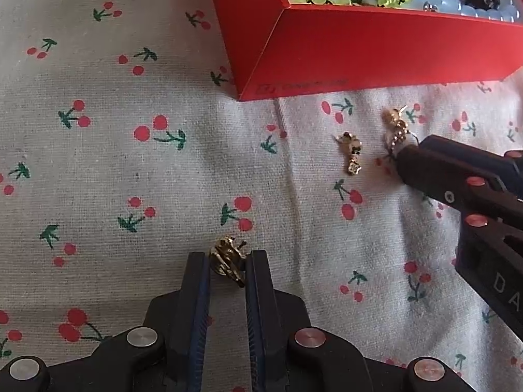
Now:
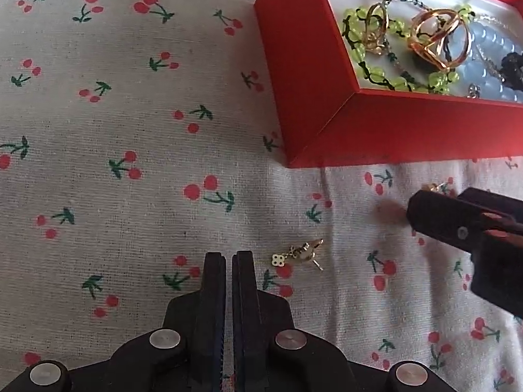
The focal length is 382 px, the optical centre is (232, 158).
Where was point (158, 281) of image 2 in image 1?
[113, 225]
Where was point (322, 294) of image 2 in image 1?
[284, 226]
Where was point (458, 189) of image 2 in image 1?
[427, 116]
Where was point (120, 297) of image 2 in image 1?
[77, 244]
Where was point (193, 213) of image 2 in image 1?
[144, 154]
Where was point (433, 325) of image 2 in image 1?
[408, 254]
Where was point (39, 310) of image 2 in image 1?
[2, 267]
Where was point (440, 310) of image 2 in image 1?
[414, 239]
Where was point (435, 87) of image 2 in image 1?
[384, 6]
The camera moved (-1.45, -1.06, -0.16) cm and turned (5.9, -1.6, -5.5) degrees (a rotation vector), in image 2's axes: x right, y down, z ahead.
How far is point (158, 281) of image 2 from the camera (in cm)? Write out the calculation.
In image 1: (113, 225)
Lens distortion: too large to triangulate
Estimated depth ≈ 12.5 cm
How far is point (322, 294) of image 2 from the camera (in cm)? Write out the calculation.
In image 1: (284, 226)
Lens distortion: too large to triangulate
Estimated depth ≈ 13.5 cm
